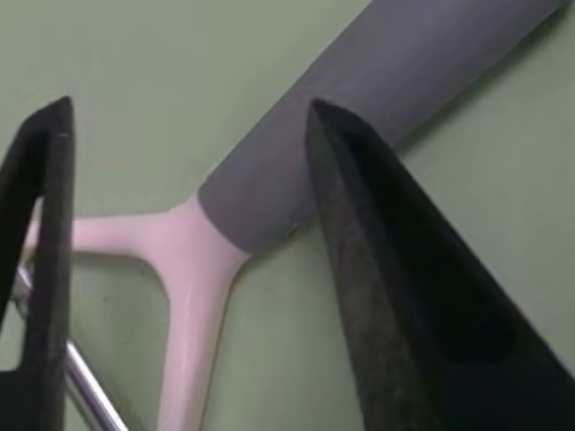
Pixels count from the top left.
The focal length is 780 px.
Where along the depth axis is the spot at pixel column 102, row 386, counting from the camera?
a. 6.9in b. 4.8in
a
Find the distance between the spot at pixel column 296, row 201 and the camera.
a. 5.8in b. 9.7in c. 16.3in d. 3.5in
a
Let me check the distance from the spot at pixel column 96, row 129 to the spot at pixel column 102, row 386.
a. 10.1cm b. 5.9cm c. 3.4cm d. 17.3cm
b
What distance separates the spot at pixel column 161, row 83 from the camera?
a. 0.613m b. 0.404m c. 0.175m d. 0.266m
c
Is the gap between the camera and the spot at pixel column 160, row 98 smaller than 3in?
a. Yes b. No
b
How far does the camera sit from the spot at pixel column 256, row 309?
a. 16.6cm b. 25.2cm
a
